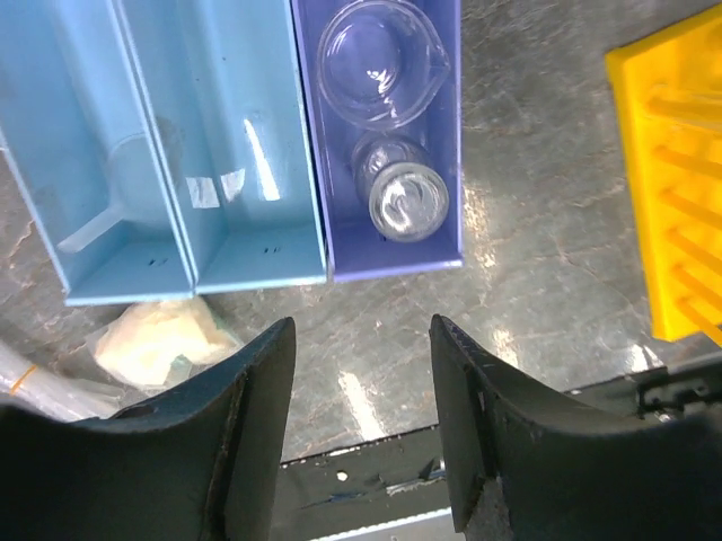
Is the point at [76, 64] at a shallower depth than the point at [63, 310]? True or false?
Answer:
true
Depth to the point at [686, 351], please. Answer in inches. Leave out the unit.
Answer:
15.1
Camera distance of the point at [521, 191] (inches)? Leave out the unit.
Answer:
12.2
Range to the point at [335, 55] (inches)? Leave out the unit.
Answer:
7.9
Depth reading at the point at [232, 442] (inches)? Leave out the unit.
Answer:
3.1
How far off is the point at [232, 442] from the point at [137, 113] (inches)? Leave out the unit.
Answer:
10.2
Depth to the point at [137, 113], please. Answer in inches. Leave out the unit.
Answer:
10.7
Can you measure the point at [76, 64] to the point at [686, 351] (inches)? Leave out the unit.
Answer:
19.9
